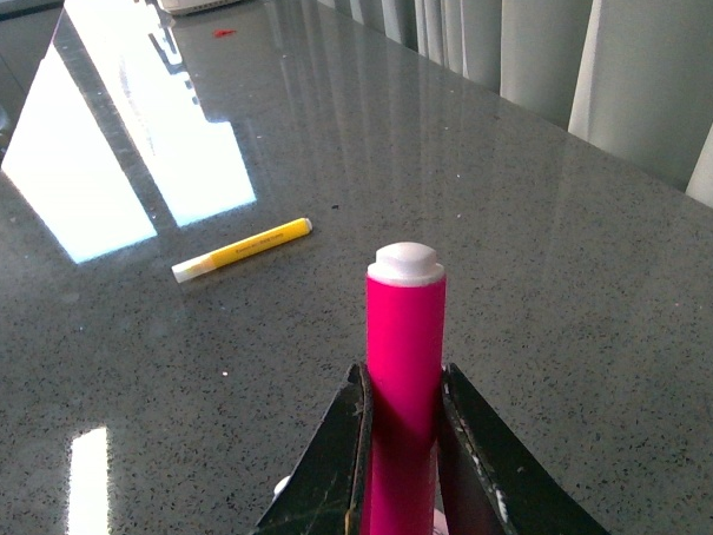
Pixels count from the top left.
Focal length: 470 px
What depth does the camera see the pink pen at pixel column 404, row 341 at? Roughly is fine. Roughly 0.09 m.
Estimate depth: the yellow marker at pixel column 243, row 249. Roughly is fine. Roughly 0.43 m.
the depth at the surface at column 257, row 281? Roughly is fine. Roughly 0.41 m.
What's the camera depth reading for the surface at column 642, row 440? Roughly is fine. Roughly 0.26 m.
